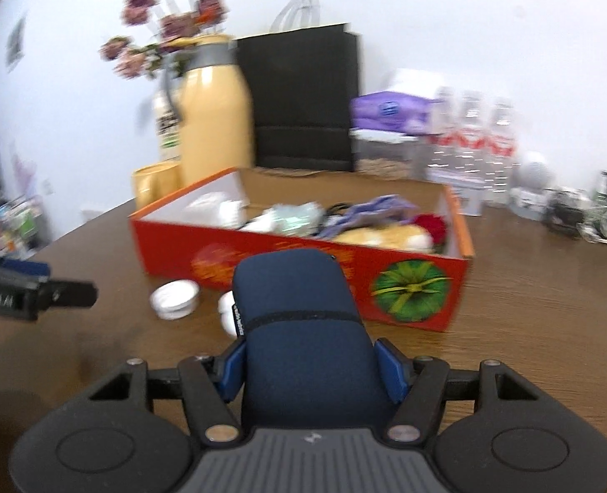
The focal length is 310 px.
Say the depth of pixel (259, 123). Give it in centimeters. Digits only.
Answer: 59.8
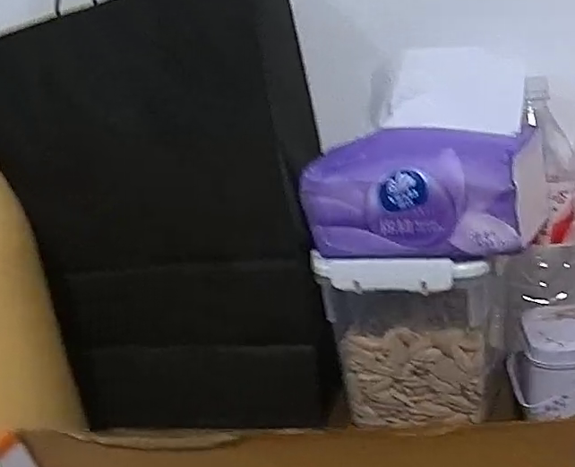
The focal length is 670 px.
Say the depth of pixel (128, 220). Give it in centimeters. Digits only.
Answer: 47.9
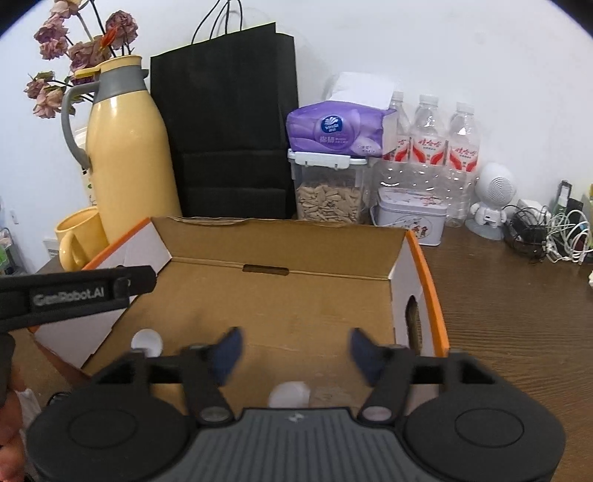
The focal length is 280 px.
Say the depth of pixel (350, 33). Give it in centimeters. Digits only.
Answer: 34.0
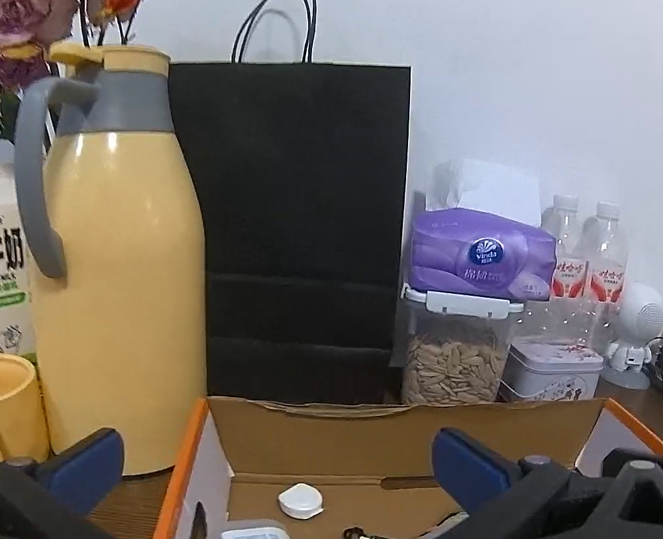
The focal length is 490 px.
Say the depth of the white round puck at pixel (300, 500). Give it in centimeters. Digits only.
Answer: 30.3
